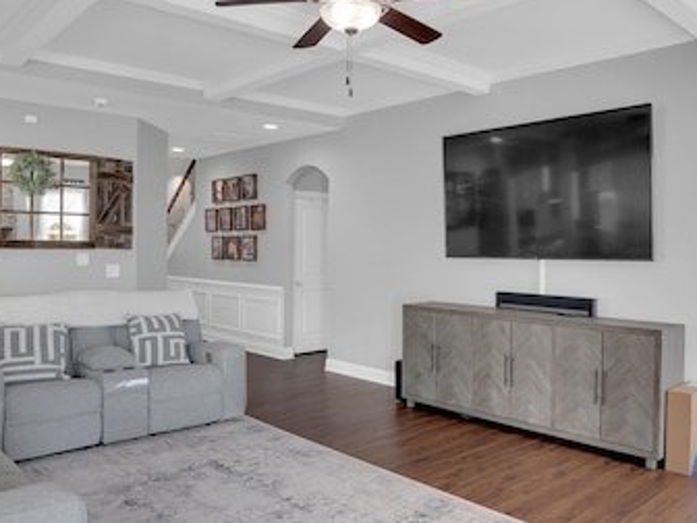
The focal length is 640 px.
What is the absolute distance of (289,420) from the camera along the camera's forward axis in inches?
192

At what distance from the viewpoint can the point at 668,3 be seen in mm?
3068

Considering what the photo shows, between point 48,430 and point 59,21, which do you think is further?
point 48,430

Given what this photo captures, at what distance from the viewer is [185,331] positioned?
504 centimetres

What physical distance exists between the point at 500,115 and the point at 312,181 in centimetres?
318

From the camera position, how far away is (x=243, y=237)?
7965 millimetres

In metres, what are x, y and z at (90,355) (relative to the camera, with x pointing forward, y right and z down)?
(4.51, -1.77, 0.65)

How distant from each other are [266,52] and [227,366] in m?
2.26

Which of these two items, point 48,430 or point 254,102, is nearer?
point 48,430

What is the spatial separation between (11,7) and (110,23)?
19.8 inches

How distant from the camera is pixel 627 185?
13.6 ft

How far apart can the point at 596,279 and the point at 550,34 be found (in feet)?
5.60

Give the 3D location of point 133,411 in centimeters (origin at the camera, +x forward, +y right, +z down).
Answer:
(435, -142, 100)

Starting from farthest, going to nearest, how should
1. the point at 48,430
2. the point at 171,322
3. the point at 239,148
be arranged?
1. the point at 239,148
2. the point at 171,322
3. the point at 48,430

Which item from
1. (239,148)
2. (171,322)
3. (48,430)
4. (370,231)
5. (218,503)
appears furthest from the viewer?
(239,148)

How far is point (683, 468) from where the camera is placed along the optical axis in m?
3.63

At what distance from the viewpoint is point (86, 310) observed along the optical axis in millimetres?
4784

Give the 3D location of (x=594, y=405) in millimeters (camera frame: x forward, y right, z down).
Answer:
(3990, 1580, 924)

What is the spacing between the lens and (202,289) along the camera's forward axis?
8.73 metres

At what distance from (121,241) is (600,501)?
4529mm

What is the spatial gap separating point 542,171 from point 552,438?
1922 millimetres

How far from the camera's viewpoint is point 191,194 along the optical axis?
912cm

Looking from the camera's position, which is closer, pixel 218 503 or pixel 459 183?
pixel 218 503
